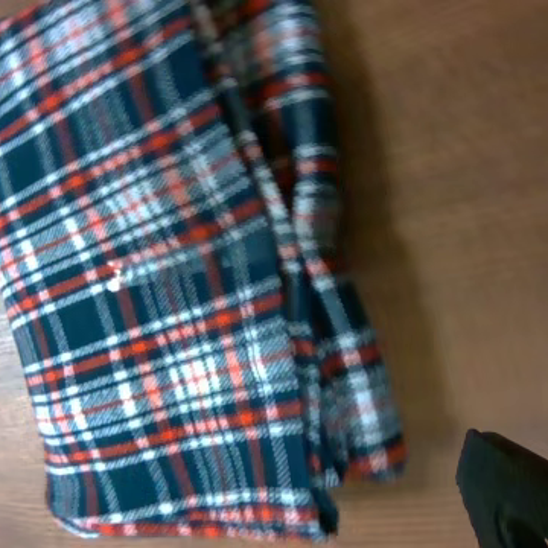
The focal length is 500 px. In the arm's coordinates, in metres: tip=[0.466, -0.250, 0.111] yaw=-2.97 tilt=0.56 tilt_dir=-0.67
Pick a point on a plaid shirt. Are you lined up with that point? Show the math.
Plaid shirt: pixel (142, 105)
Going straight down, the gripper lands at: (335, 362)
Error right in the picture ~ -0.073 m
Error up in the picture ~ 0.098 m
Picture right, in the arm's axes = (cos(yaw), sin(yaw)) = (cos(-2.97), sin(-2.97)) = (-0.985, -0.171)
Picture up, in the arm's axes = (-sin(yaw), cos(yaw)) = (0.171, -0.985)
Move = error right * picture right + error up * picture up = -0.073 * (-0.985, -0.171) + 0.098 * (0.171, -0.985) = (0.089, -0.084) m
New position = tip + move = (0.466, -0.250) + (0.089, -0.084) = (0.555, -0.334) m
Length of the move = sqrt(0.089**2 + (-0.084)**2) = 0.122 m
Lined up (within 0.02 m)? 0.122 >= 0.02, so no
